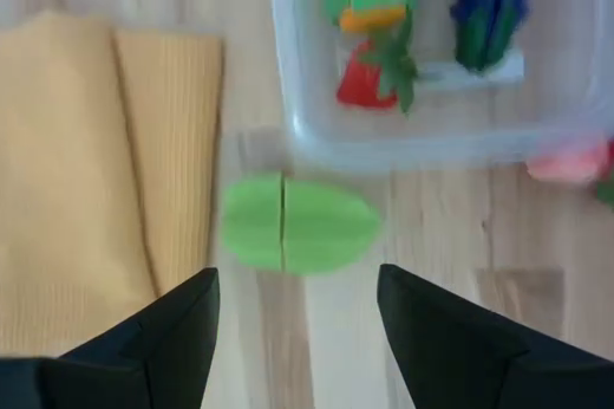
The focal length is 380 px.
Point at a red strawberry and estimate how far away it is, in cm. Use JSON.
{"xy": [358, 89], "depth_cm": 16.4}
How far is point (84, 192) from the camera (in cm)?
20.5
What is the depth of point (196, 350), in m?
0.08
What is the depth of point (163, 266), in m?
0.22
